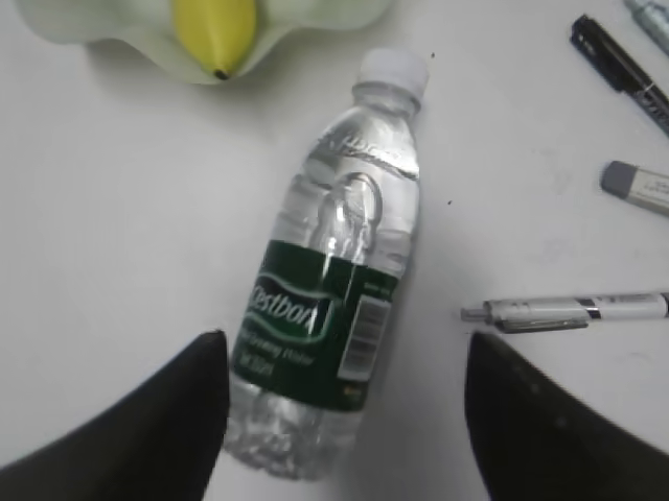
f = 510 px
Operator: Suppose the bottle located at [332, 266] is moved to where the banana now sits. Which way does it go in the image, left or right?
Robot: left
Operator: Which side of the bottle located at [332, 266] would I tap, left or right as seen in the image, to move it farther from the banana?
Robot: left
